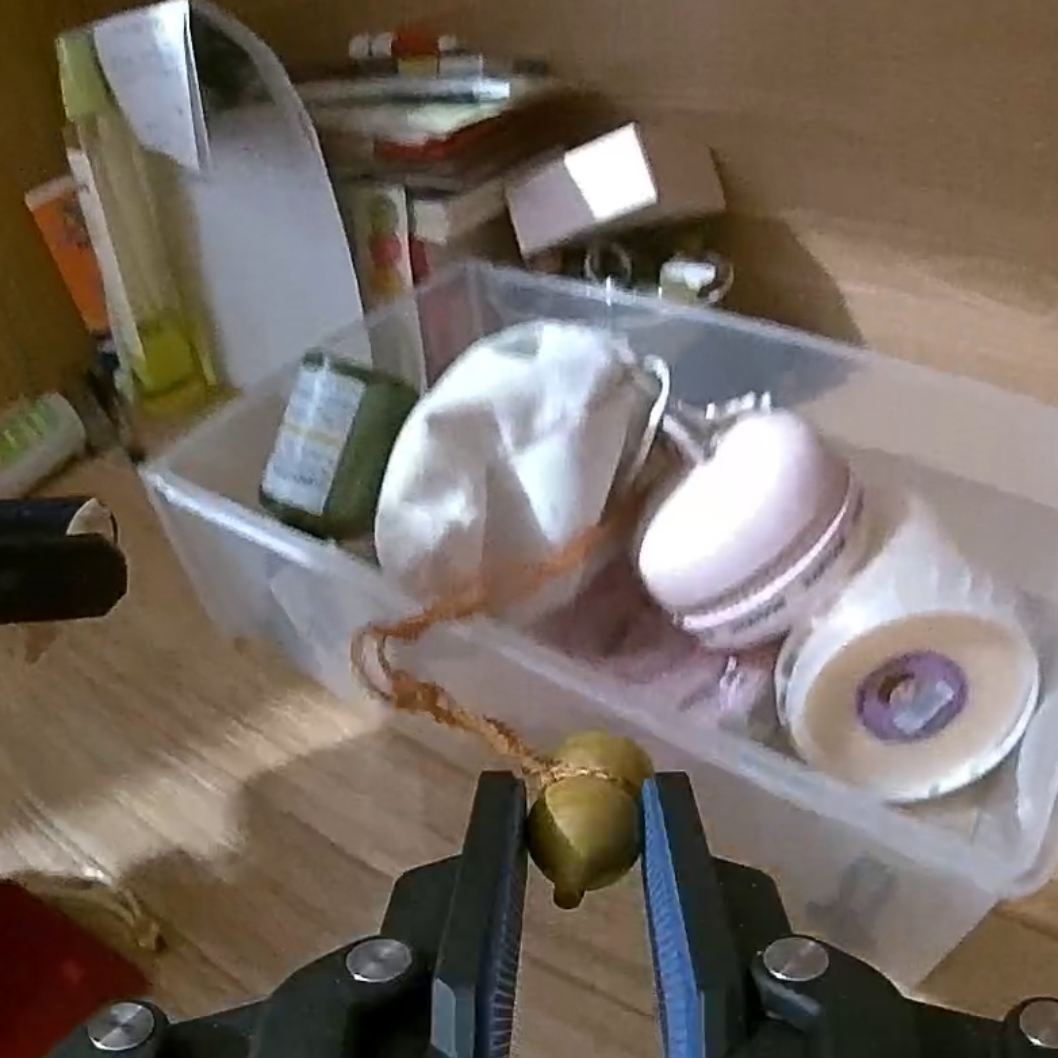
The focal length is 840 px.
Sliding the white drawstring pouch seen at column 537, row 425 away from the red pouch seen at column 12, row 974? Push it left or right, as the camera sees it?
right
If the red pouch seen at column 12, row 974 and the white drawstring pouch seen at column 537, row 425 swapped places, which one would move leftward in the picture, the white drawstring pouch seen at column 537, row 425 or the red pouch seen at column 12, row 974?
the white drawstring pouch
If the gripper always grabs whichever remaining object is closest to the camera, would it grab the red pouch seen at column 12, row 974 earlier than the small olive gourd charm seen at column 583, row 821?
no
